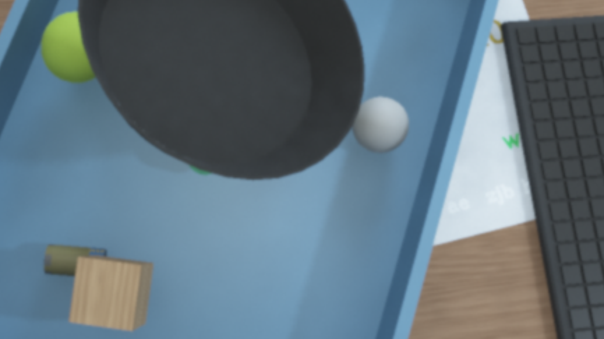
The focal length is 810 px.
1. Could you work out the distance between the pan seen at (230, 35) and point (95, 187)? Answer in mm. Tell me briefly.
A string stretched from the pan seen at (230, 35) to point (95, 187) would measure 188 mm.
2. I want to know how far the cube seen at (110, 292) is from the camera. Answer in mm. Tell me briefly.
The cube seen at (110, 292) sits 628 mm from the camera.
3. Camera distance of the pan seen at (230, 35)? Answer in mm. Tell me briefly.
The range from the camera to the pan seen at (230, 35) is 668 mm.
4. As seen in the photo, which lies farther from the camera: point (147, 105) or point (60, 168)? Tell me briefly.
Of point (147, 105) and point (60, 168), the one with the larger depth is point (60, 168).
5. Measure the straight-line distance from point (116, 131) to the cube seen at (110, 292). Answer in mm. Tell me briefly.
The real-world distance between point (116, 131) and the cube seen at (110, 292) is approximately 171 mm.
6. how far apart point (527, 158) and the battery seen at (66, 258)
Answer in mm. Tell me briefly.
A string stretched from point (527, 158) to the battery seen at (66, 258) would measure 427 mm.
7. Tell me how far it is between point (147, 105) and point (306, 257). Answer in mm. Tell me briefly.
In the real scene, point (147, 105) and point (306, 257) are separated by 214 mm, point to point.
